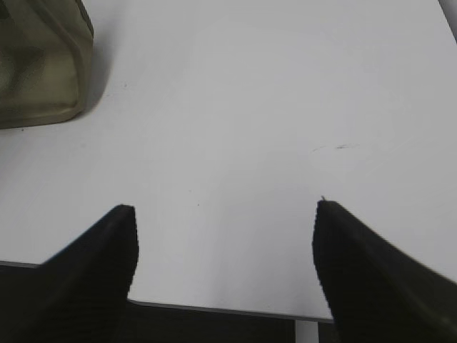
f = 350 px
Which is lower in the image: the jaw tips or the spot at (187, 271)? The spot at (187, 271).
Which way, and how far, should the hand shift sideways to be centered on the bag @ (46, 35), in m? 0.163 meters to the left.
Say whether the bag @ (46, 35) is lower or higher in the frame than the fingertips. Higher.
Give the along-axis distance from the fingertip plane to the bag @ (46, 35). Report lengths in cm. 25.2 centimeters.
